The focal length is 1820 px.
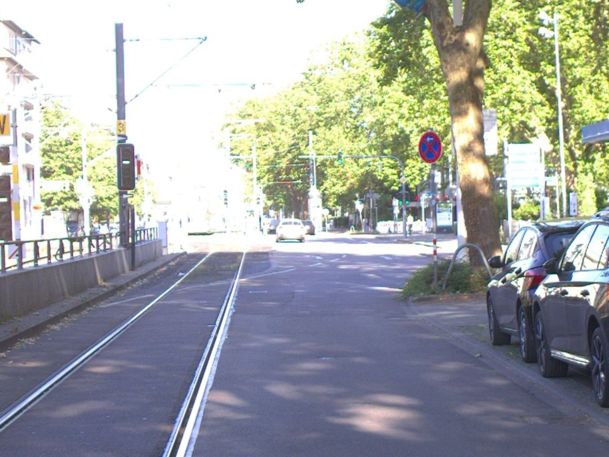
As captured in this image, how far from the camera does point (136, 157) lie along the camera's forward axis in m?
51.5

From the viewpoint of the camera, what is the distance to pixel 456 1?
34.1 metres

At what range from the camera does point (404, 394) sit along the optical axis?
15173 mm

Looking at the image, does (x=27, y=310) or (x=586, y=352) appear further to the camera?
(x=27, y=310)

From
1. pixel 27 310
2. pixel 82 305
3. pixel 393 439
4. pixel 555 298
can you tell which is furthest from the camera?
pixel 82 305

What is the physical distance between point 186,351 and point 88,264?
15.5 meters

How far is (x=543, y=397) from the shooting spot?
15001mm

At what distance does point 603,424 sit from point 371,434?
1.84 metres

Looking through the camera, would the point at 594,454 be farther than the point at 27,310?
No

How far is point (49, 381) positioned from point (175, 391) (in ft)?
5.98

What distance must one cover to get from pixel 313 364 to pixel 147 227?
33717mm

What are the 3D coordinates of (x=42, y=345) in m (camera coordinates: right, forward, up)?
(-3.09, 21.47, -1.37)

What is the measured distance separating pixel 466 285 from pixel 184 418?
1955 centimetres

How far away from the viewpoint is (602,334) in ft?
48.6

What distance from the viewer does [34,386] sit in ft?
53.3

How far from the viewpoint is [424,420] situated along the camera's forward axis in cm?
1337

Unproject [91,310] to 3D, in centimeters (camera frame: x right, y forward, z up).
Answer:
(-334, 2860, -129)

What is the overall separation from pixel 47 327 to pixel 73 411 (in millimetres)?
10074

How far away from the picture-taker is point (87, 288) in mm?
34331

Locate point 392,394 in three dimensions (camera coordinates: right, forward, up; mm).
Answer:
(733, 15203, -1378)

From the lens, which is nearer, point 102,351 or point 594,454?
point 594,454

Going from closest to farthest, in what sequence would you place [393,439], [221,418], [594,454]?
[594,454] < [393,439] < [221,418]

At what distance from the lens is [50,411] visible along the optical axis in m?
14.1
